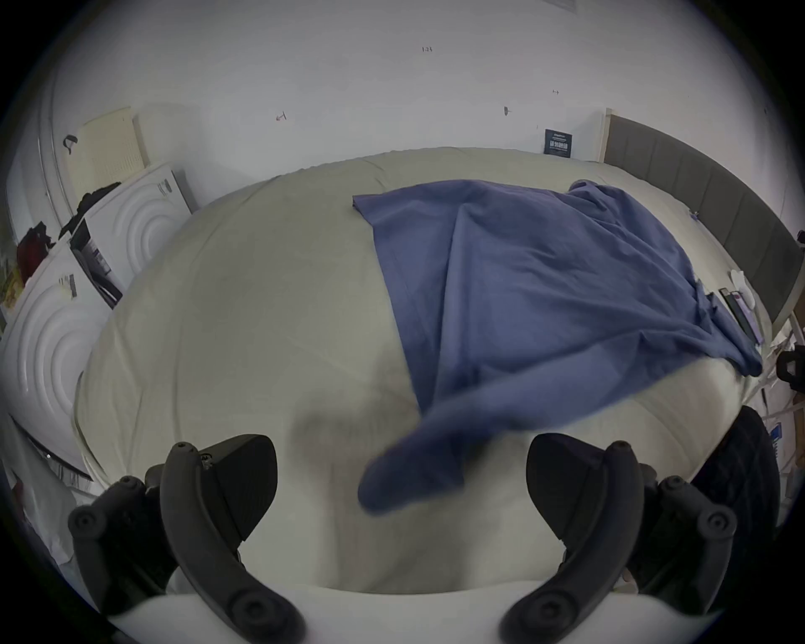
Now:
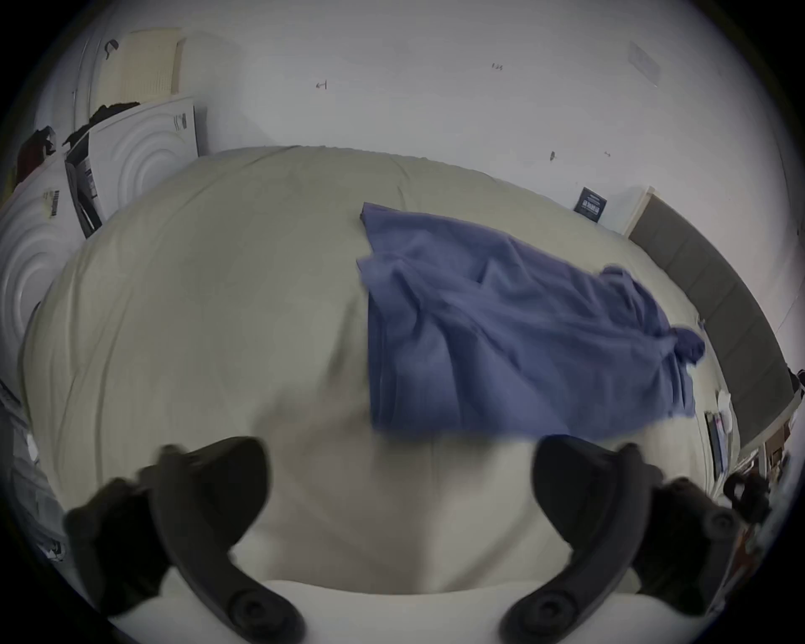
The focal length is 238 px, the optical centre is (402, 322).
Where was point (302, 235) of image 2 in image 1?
[312, 239]
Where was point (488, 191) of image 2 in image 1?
[457, 158]
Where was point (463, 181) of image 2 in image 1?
[433, 158]
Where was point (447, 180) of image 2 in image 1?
[418, 161]
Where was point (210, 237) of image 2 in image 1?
[235, 266]
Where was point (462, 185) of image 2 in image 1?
[432, 161]
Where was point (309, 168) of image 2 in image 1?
[296, 191]
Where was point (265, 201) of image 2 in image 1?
[270, 226]
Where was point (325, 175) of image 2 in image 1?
[312, 191]
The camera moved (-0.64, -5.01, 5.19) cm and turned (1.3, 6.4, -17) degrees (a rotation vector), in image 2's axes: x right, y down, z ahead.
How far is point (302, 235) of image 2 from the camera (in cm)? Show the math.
Match in image 1: (312, 239)
Lens distortion: too large to triangulate
Estimated depth ≈ 26.9 cm
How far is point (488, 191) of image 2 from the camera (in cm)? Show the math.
Match in image 1: (457, 158)
Lens distortion: too large to triangulate
Estimated depth ≈ 56.0 cm
